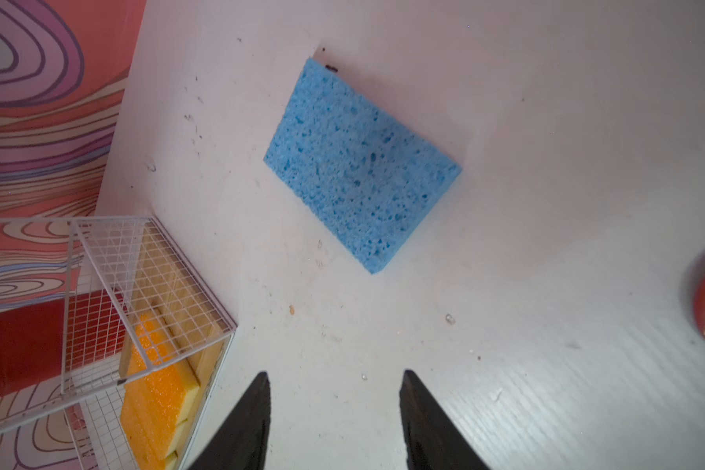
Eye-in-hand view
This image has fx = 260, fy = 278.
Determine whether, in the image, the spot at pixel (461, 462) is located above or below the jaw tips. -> below
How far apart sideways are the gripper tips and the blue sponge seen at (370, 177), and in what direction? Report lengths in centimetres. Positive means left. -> -2.6
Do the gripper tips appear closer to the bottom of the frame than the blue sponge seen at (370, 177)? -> yes
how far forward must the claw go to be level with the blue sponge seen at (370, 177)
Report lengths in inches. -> 3.8
